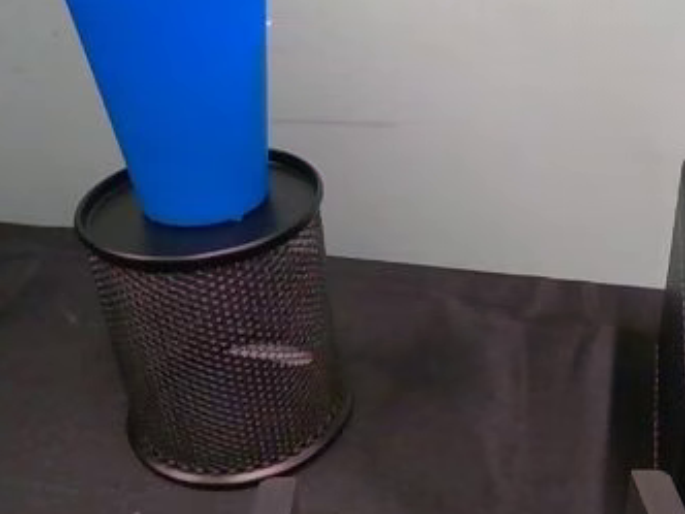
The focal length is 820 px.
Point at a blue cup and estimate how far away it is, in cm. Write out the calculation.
Pixel: (168, 15)
Edges: (97, 85), (264, 83)
Size in the image = √((264 − 97)² + (85 − 83)²) = 167 px
True size ≈ 5.0 cm
Depth = focal length × true size ÷ size in the image = 820 × 5.0 ÷ 167 = 24.6 cm
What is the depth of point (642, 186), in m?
0.702
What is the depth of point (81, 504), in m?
0.287
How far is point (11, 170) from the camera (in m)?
0.850
